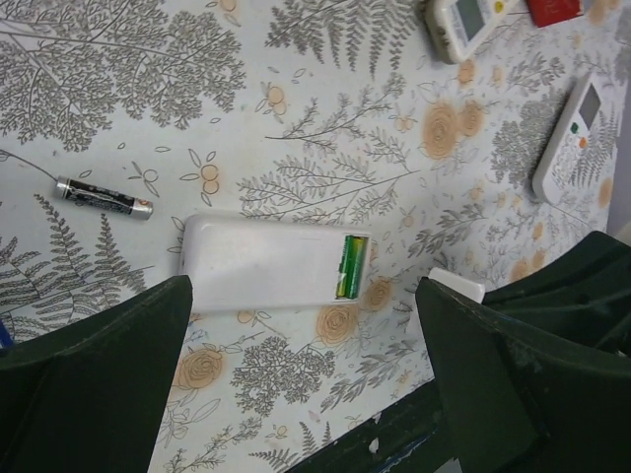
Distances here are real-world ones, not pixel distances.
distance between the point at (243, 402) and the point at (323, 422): 8.1 cm
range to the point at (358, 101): 26.2 cm
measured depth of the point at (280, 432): 28.2 cm
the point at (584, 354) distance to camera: 7.7 cm
